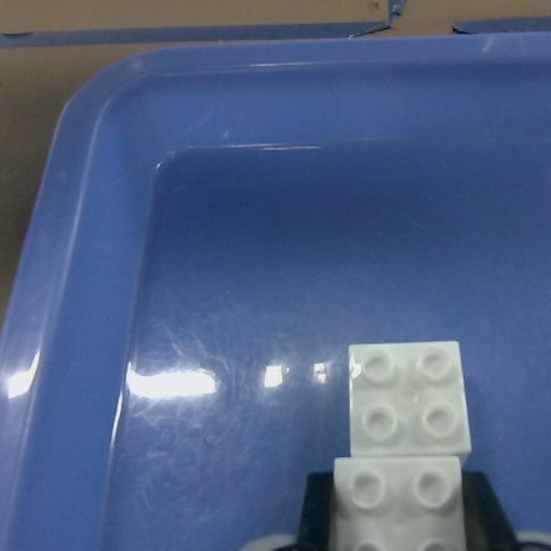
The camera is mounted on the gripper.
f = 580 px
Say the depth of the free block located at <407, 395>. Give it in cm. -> Roughly 16.0 cm from the viewpoint.
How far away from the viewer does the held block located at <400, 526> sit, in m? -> About 0.141 m from the camera.
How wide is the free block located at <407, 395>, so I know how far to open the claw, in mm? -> 32 mm wide.
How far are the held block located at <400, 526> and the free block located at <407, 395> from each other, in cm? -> approx 3.5 cm
